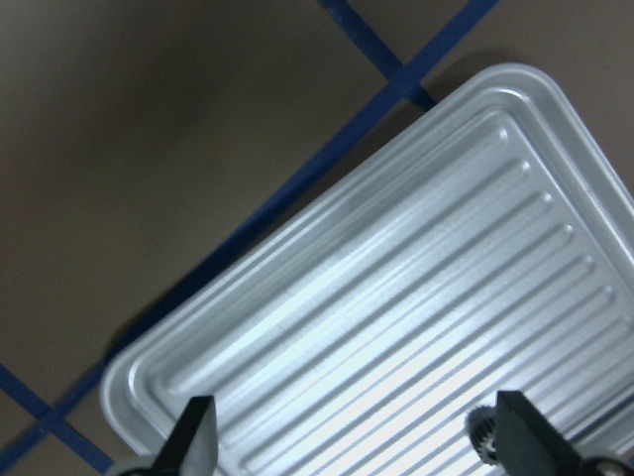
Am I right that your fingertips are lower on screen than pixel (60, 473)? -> no
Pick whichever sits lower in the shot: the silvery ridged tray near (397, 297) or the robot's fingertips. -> the robot's fingertips
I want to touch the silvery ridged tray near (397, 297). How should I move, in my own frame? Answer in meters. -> right: 0.027 m, up: 0.020 m and forward: 0.072 m
